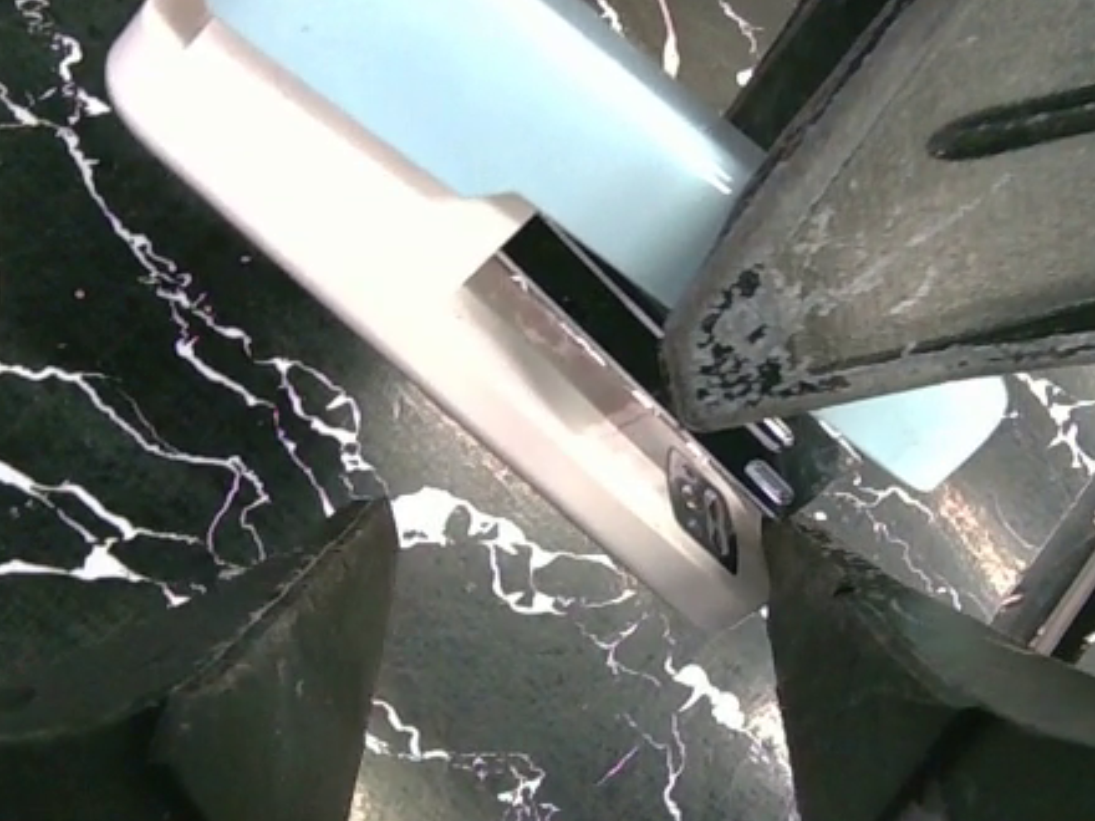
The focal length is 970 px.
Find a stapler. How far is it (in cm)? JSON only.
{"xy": [379, 90], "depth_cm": 9.6}
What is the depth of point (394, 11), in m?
0.092
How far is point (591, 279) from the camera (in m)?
0.116
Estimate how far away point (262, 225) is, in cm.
10.5
